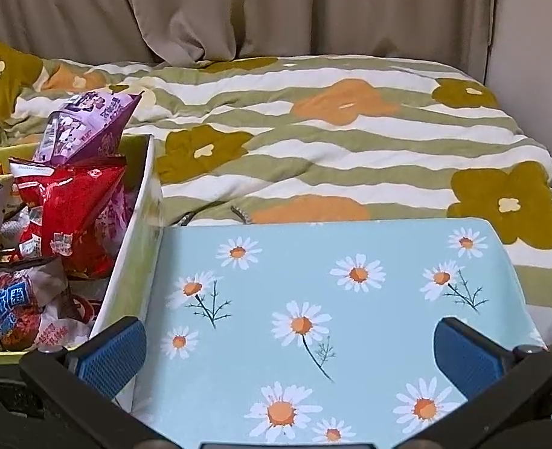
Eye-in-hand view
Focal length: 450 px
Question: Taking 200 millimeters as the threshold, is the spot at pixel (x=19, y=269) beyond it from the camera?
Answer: yes

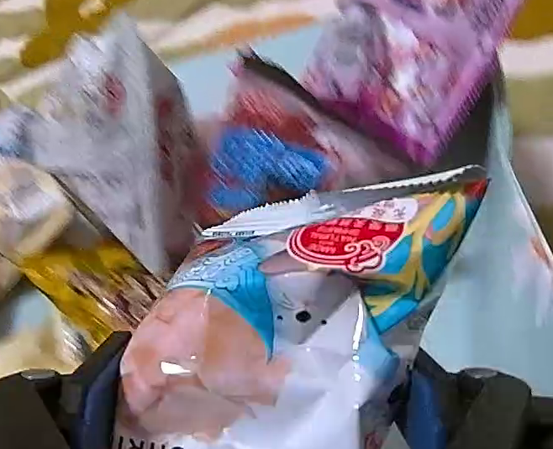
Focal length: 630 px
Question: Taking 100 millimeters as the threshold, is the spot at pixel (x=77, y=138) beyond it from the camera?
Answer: yes

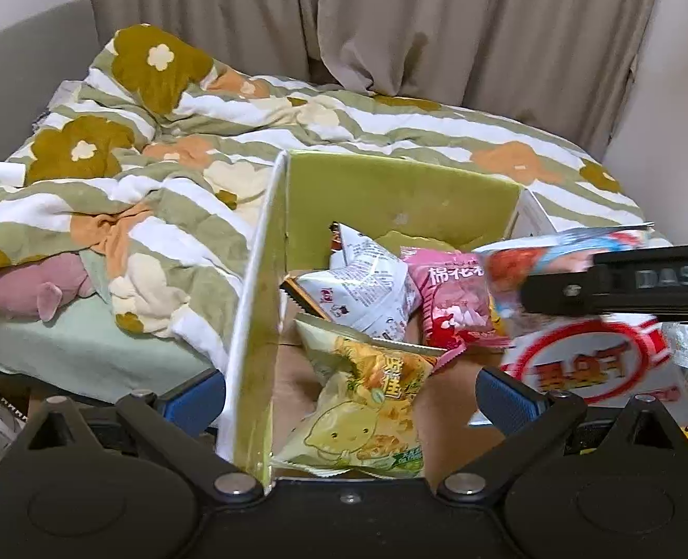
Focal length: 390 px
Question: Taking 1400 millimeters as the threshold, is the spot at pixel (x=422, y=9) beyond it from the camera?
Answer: no

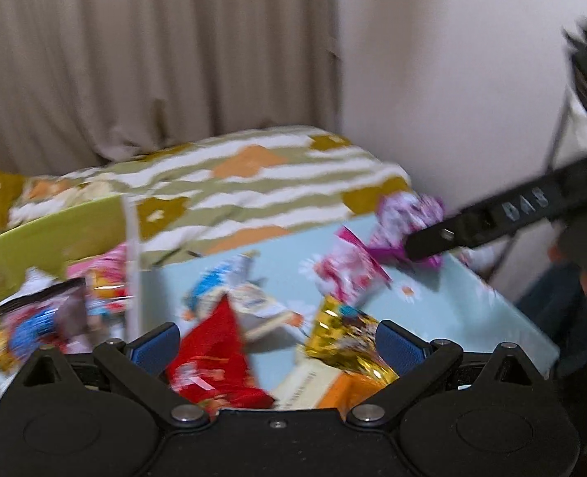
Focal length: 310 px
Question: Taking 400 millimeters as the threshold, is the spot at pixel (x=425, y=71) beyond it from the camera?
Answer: yes

